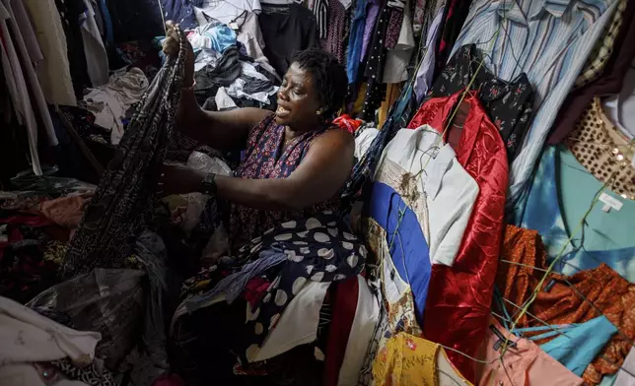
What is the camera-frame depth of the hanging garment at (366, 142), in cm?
239.8
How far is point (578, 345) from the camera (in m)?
1.137
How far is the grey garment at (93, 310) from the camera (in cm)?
111.9
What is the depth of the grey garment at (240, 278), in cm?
130.8
